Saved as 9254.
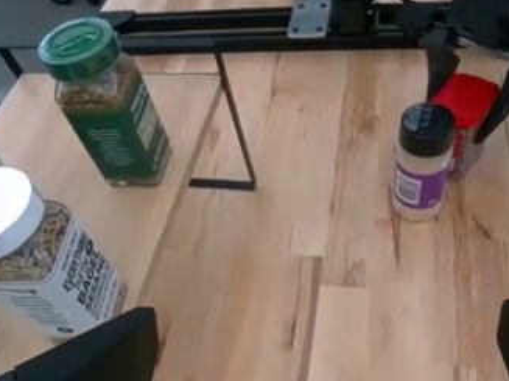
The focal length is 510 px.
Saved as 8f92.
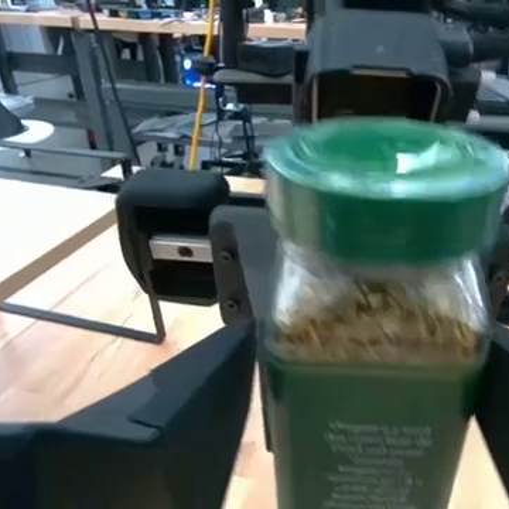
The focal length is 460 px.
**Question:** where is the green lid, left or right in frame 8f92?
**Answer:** right

